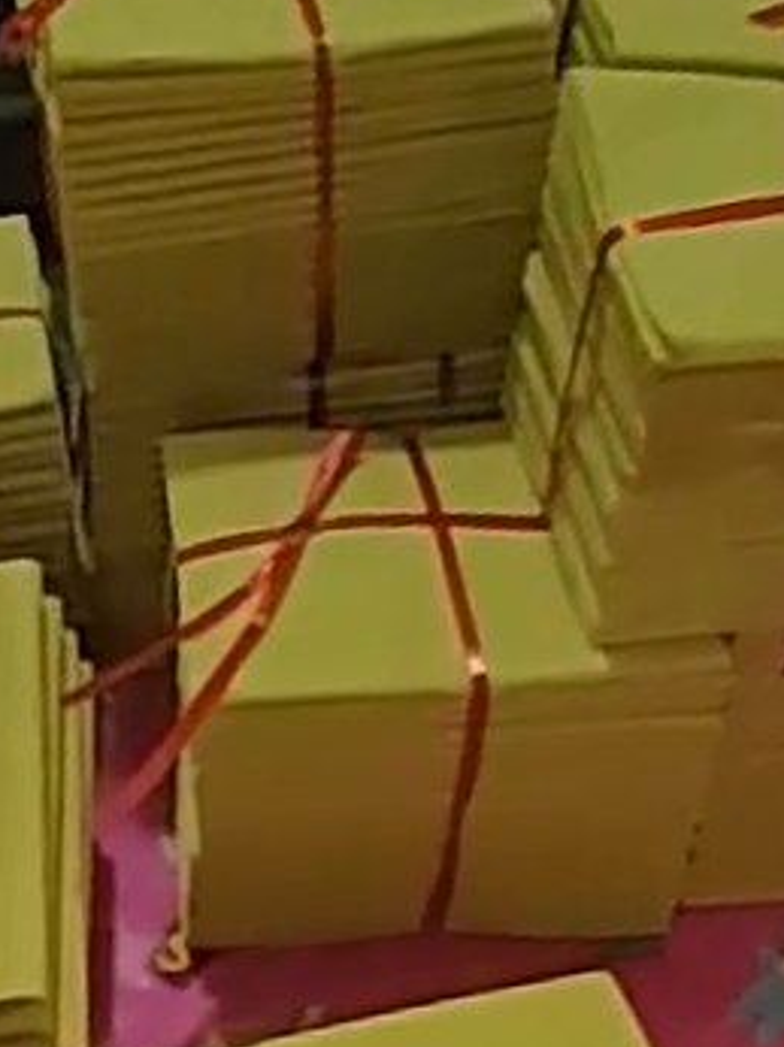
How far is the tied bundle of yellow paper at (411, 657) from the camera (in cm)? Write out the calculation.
Endpoints: (182, 751), (716, 751)
Real size ≈ 17.5 cm
Apparent size = 716 - 182 = 534 px
Focal length ≈ 2080 px
Depth = focal length * real size / apparent size = 2080 * 17.5 / 534 = 68.2 cm
